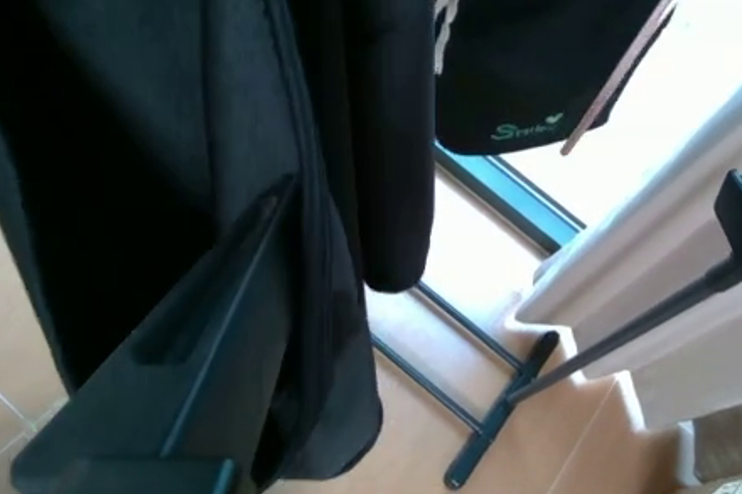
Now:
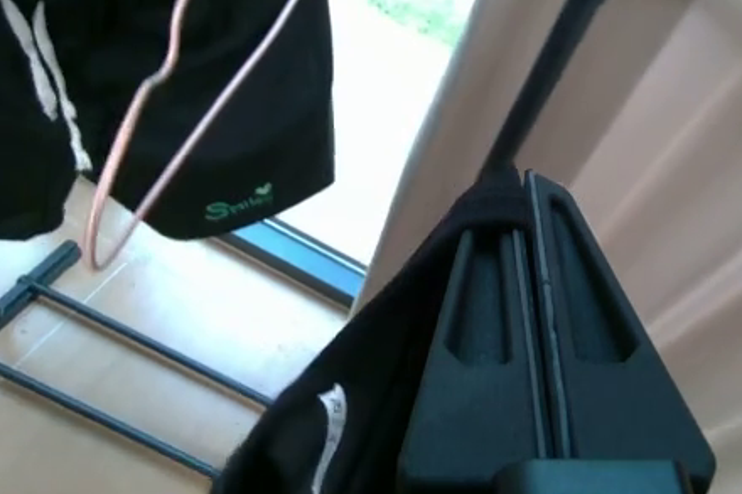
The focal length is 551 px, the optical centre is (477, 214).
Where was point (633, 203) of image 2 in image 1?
out of view
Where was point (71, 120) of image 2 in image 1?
[448, 24]
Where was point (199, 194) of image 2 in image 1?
[496, 113]
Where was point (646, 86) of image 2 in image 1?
out of view
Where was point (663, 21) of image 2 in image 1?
out of view
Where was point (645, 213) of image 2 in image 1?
out of view
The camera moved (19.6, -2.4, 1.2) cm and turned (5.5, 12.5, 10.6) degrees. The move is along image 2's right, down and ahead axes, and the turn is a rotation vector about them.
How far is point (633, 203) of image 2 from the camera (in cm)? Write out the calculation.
Same point in image 1: out of view, so can't triangulate
Depth by eye ≈ 68.4 cm
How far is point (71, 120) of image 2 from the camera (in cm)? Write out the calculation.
Same point in image 1: (448, 24)
Lens distortion: small
Without the rotation = (448, 24) rotated by (-5.5, -12.5, -10.6) degrees = (296, 95)
Disparity in x = 296 - 71 = 225 px
Pixels from centre = 296 - 477 = -181 px
Depth = (focal length * move right - pixels from centre * move ahead) / disparity = (551 * 19.6 - (-181) * 1.2) / 225 = (10799.6 - (-217.2)) / 225 = 11016.8 / 225 = 49.0 cm
